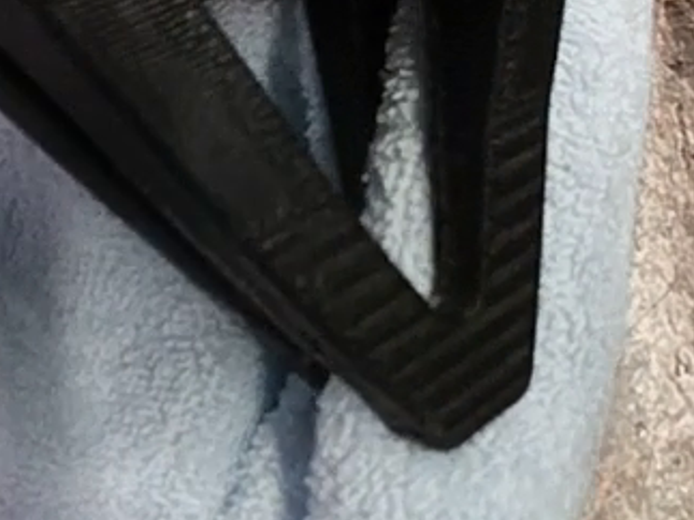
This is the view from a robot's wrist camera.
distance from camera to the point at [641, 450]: 11.4 cm
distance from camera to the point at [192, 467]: 9.4 cm
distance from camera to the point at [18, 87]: 7.1 cm
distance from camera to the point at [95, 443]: 9.7 cm
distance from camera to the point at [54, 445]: 9.8 cm
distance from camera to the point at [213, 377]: 9.6 cm
